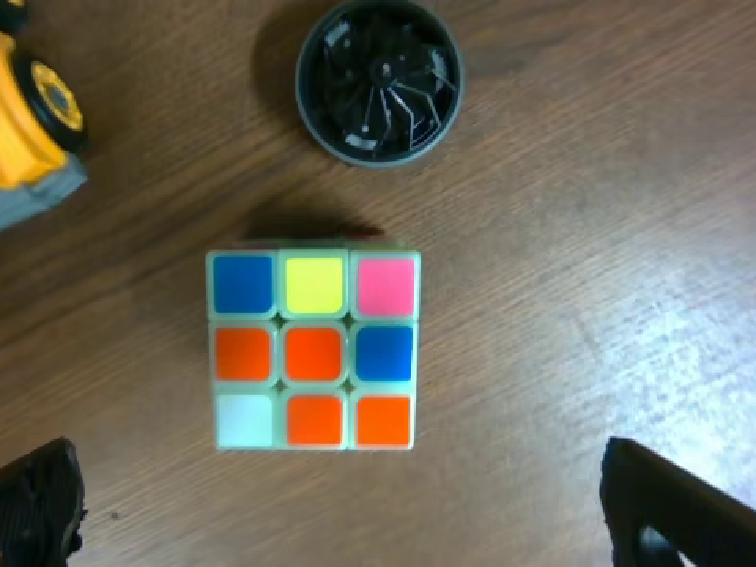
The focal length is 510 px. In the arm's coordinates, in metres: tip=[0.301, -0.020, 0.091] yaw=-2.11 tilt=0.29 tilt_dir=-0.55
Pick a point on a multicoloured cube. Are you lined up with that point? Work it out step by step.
Multicoloured cube: pixel (312, 306)
Going straight down, the gripper lands at: (327, 388)
Gap right in the image ~ -0.004 m
Gap up in the image ~ 0.023 m
Image right, in the arm's axes = (cos(yaw), sin(yaw)) = (cos(-2.11), sin(-2.11)) = (-0.513, -0.858)
Image up, in the arm's axes = (-sin(yaw), cos(yaw)) = (0.858, -0.513)
Move = gap right * image right + gap up * image up = -0.004 * (-0.513, -0.858) + 0.023 * (0.858, -0.513) = (0.022, -0.008) m
Target = tip + move = (0.301, -0.020) + (0.022, -0.008) = (0.323, -0.028) m
Length of the move = sqrt(0.022**2 + (-0.008)**2) = 0.023 m
Lined up (within 0.02 m)? 0.023 >= 0.02, so no
